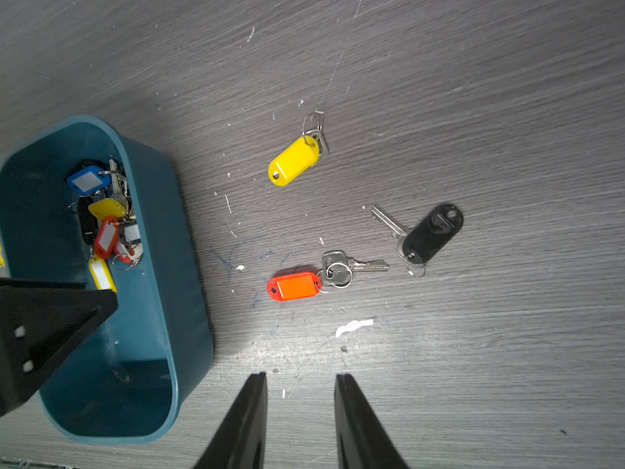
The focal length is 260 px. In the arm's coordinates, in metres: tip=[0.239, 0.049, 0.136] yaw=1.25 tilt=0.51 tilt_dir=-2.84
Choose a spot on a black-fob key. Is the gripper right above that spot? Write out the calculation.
Black-fob key: pixel (430, 237)
Going straight down, the gripper lands at: (359, 292)
Gap right in the picture ≈ 0.052 m
Gap up in the picture ≈ 0.044 m
Picture right, in the arm's axes = (cos(yaw), sin(yaw)) = (cos(1.25), sin(1.25)) = (0.315, 0.949)
Picture up, in the arm's axes = (-sin(yaw), cos(yaw)) = (-0.949, 0.315)
Move = gap right × picture right + gap up × picture up = 0.052 × (0.315, 0.949) + 0.044 × (-0.949, 0.315) = (-0.025, 0.063) m
New position = tip + move = (0.239, 0.049) + (-0.025, 0.063) = (0.214, 0.112) m
Distance to move = √((-0.025)² + 0.063²) = 0.068 m
Lined up (within 0.02 m)? 0.068 ≥ 0.02, so no
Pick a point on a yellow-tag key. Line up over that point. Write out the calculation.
Yellow-tag key: pixel (294, 161)
Going straight down, the gripper lands at: (359, 292)
Gap right in the picture ≈ -0.052 m
Gap up in the picture ≈ 0.101 m
Picture right, in the arm's axes = (cos(yaw), sin(yaw)) = (cos(1.25), sin(1.25)) = (0.315, 0.949)
Picture up, in the arm's axes = (-sin(yaw), cos(yaw)) = (-0.949, 0.315)
Move = gap right × picture right + gap up × picture up = -0.052 × (0.315, 0.949) + 0.101 × (-0.949, 0.315) = (-0.112, -0.018) m
New position = tip + move = (0.239, 0.049) + (-0.112, -0.018) = (0.127, 0.031) m
Distance to move = √((-0.112)² + (-0.018)²) = 0.113 m
Lined up before the move (within 0.02 m)? 0.113 ≥ 0.02, so no
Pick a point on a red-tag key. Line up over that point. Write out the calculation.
Red-tag key: pixel (294, 287)
Going straight down, the gripper lands at: (359, 292)
Gap right in the picture ≈ -0.055 m
Gap up in the picture ≈ 0.002 m
Picture right, in the arm's axes = (cos(yaw), sin(yaw)) = (cos(1.25), sin(1.25)) = (0.315, 0.949)
Picture up, in the arm's axes = (-sin(yaw), cos(yaw)) = (-0.949, 0.315)
Move = gap right × picture right + gap up × picture up = -0.055 × (0.315, 0.949) + 0.002 × (-0.949, 0.315) = (-0.019, -0.052) m
New position = tip + move = (0.239, 0.049) + (-0.019, -0.052) = (0.220, -0.003) m
Distance to move = √((-0.019)² + (-0.052)²) = 0.055 m
Lined up before the move (within 0.02 m)? 0.055 ≥ 0.02, so no
